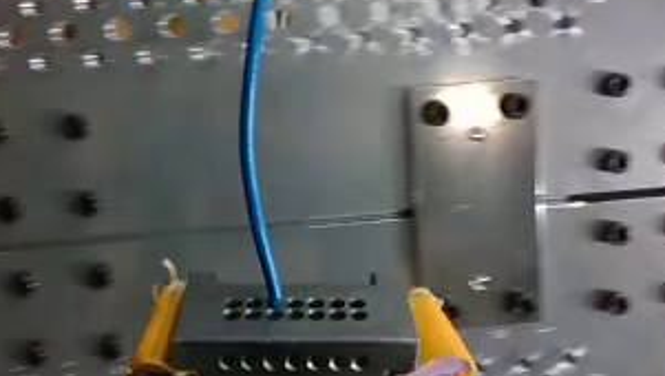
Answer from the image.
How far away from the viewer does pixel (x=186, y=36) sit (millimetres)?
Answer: ~250 millimetres
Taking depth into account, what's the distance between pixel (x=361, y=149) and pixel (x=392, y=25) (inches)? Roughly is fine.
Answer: ~2 inches
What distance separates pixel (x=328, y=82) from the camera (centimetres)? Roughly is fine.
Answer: ~26 centimetres
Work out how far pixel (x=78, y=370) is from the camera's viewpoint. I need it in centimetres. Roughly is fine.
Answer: ~27 centimetres
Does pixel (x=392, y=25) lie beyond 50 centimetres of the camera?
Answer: no
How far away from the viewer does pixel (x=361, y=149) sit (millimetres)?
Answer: ~265 millimetres
